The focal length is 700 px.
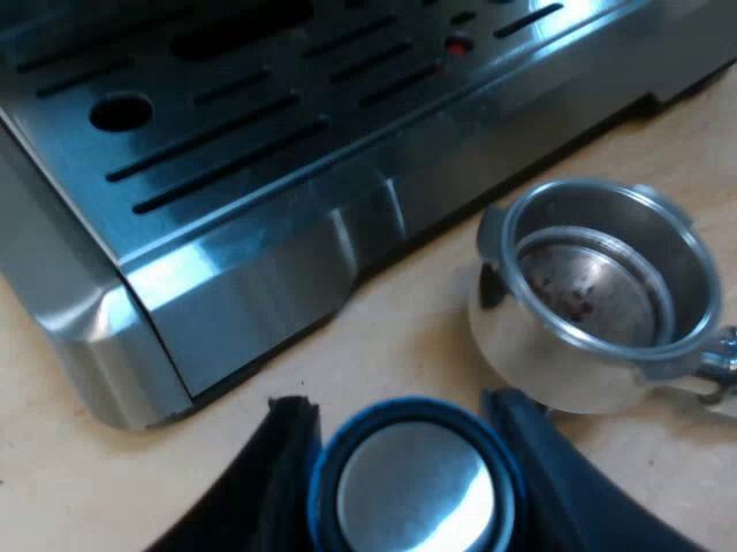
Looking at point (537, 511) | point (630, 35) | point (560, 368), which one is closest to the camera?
point (537, 511)

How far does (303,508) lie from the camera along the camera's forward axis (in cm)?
9.7

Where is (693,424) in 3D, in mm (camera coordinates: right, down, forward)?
(102, 42, 226)

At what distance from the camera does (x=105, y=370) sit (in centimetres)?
18.2

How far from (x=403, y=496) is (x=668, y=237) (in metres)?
0.143

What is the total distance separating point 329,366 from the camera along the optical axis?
0.234 meters

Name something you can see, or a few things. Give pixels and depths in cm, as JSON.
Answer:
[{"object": "blue tamper", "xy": [412, 490], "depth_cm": 8.1}, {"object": "metal holder", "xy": [599, 294], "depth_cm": 19.9}]

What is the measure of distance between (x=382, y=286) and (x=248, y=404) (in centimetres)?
6.5

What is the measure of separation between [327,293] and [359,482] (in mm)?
141

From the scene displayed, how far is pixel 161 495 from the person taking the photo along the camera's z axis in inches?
8.08

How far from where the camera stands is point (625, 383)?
0.171 m

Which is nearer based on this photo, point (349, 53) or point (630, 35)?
point (349, 53)

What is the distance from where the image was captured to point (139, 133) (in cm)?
21.3

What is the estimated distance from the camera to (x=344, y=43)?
0.247 m

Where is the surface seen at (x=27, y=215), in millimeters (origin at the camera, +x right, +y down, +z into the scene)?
(-97, -21, 194)

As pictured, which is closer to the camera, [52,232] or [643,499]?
[52,232]

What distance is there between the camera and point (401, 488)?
0.081 meters

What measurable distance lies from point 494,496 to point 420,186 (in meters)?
0.154
